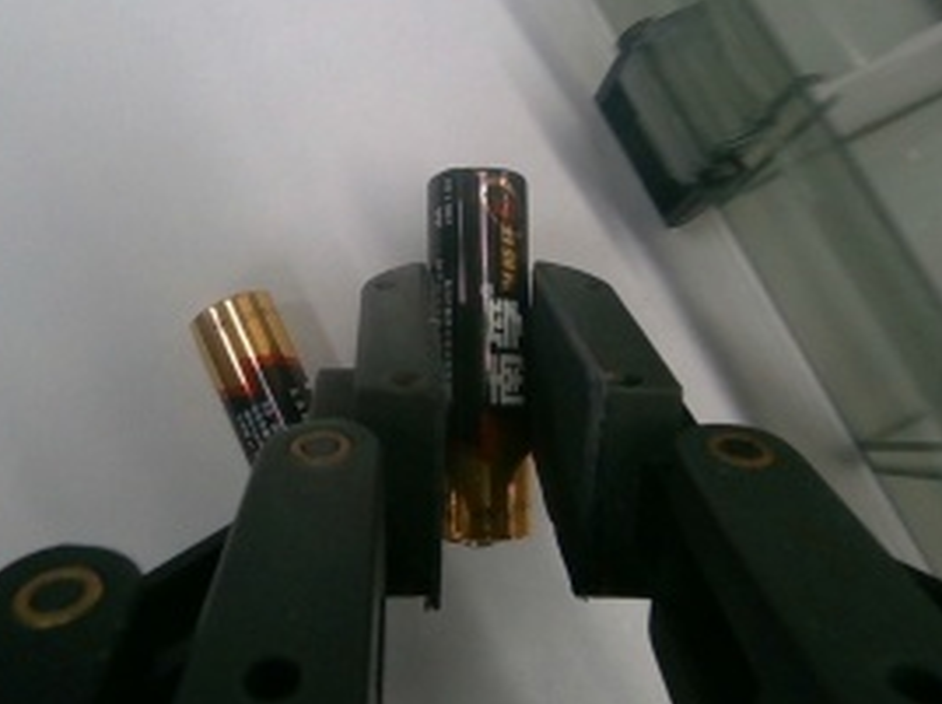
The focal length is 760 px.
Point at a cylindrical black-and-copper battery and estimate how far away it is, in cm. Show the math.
Location: (478, 197)
Edges: (477, 169), (482, 544)
Size in the image = sqrt((482 - 477)^2 + (544 - 169)^2) = 375 px
Actual size: about 4.6 cm
Distance = focal length * actual size / size in the image = 760 * 4.6 / 375 = 9.3 cm
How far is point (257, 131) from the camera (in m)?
0.14
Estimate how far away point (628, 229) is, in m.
0.13
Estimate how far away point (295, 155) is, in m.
0.14
